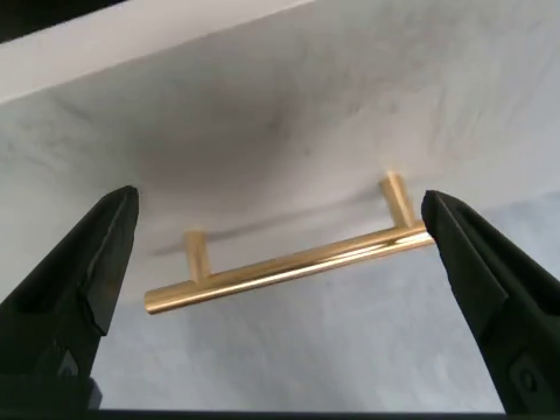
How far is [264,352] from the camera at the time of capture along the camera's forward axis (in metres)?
0.545

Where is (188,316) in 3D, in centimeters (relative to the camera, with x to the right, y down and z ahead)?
(-14.0, 16.3, 57.5)

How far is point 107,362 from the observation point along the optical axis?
0.571m

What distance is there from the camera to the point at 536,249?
1.767 feet

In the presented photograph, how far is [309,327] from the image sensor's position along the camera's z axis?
0.546m

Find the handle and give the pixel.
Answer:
[286, 267]

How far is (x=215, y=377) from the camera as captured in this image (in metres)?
0.542

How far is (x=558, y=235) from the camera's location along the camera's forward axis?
0.539 metres

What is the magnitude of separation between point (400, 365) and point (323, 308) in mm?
123

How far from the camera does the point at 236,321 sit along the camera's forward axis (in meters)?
0.564

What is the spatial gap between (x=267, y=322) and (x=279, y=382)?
8.1cm

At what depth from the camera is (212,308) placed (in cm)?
57.4

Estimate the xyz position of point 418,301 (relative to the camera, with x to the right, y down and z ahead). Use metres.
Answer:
(0.189, 0.126, 0.536)

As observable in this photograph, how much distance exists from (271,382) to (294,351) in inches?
2.06

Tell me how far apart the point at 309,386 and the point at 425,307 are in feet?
0.627
